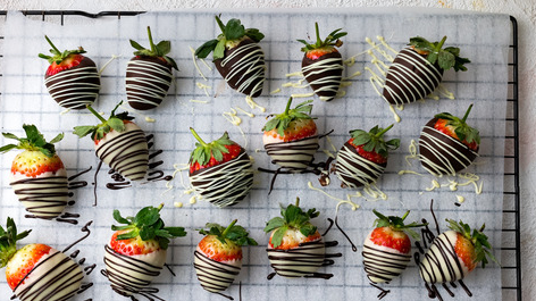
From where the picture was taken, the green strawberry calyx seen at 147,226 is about 0.527 meters away.
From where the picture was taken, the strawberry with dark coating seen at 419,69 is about 0.536 meters away.
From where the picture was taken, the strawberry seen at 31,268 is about 0.529 meters away.
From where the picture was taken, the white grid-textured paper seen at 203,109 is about 0.558 meters away.
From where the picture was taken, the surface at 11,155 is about 0.553 meters away.
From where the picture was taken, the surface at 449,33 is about 0.556 meters away.
